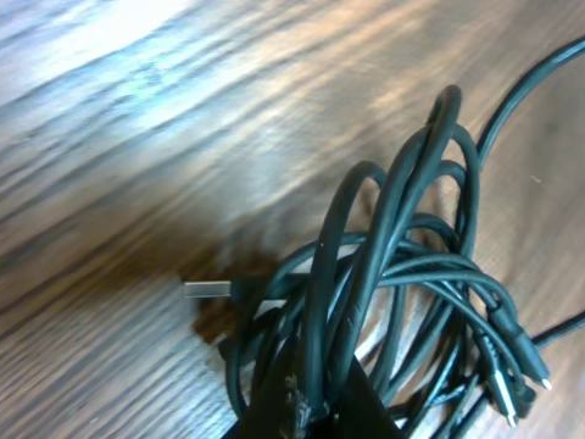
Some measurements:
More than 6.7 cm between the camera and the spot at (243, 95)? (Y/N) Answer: Y
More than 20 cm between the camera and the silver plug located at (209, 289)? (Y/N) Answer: N
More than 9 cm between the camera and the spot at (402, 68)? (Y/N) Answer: Y
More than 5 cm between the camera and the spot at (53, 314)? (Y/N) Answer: Y
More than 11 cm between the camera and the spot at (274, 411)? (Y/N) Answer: N
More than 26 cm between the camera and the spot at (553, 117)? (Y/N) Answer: N
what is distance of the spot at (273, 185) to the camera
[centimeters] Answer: I'd estimate 13.2 cm.
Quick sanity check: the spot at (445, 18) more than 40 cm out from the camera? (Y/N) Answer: N
